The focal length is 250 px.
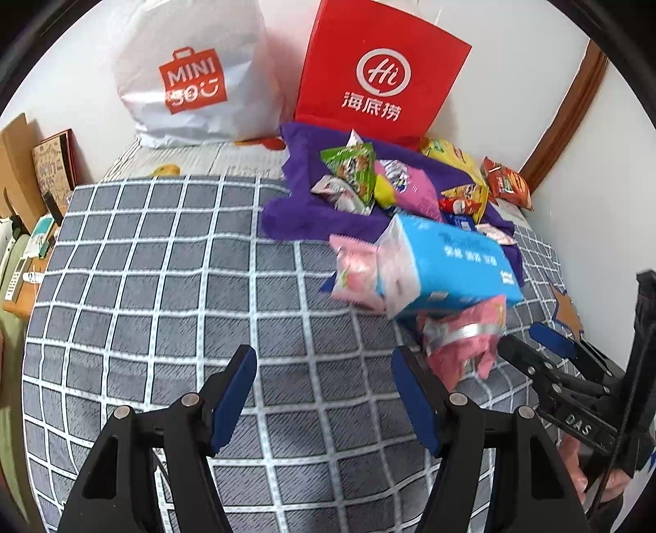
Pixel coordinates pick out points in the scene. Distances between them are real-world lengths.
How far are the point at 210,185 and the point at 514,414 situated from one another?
0.31 meters

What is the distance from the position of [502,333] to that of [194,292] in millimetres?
269

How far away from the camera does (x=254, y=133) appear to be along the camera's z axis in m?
0.33

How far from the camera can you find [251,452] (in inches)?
5.37

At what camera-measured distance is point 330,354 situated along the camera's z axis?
0.19 metres

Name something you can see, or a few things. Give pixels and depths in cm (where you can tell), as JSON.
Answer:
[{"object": "white Miniso bag", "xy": [193, 78]}, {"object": "red paper bag", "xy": [381, 74], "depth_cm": 27.2}, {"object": "blue box", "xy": [447, 263], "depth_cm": 20.1}, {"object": "purple cloth", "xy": [304, 213], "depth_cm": 22.1}, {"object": "grey checked table", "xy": [164, 287], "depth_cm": 18.6}]

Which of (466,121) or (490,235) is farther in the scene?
(466,121)

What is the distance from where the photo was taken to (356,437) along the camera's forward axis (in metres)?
0.16

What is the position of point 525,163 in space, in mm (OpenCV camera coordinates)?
(621, -376, 523)

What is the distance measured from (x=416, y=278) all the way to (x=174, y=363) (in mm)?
196

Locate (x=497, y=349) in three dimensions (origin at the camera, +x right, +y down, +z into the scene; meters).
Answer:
(0.135, 0.050, 0.157)

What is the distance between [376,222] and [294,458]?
0.22 meters

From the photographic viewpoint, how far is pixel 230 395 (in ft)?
0.26

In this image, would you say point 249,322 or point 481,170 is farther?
point 481,170

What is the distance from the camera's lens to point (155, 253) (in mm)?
199

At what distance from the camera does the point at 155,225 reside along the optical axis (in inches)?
8.37

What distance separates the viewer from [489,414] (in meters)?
0.07

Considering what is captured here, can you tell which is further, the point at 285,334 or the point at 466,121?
the point at 466,121
